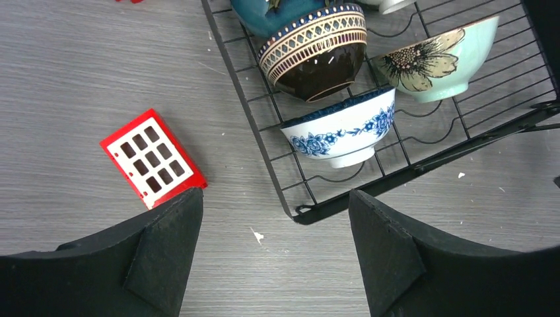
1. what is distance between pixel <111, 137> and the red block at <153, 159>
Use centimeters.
About 4.7 cm
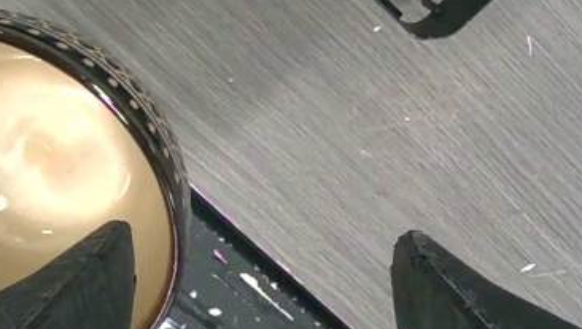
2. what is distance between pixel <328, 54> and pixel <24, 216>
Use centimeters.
About 18.3 cm
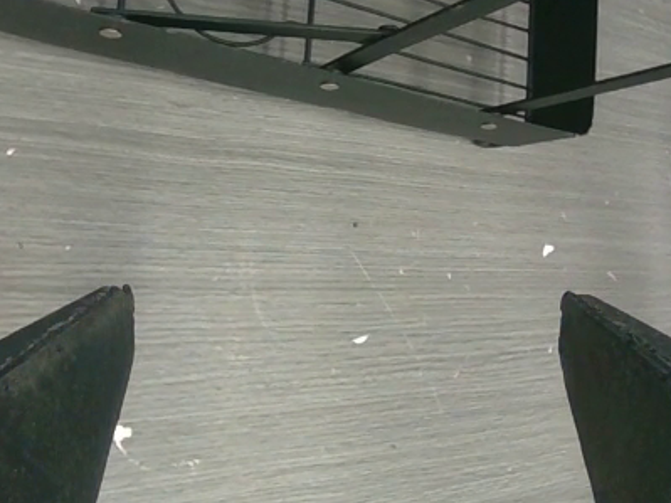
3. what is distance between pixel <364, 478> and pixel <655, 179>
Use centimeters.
About 30.7 cm
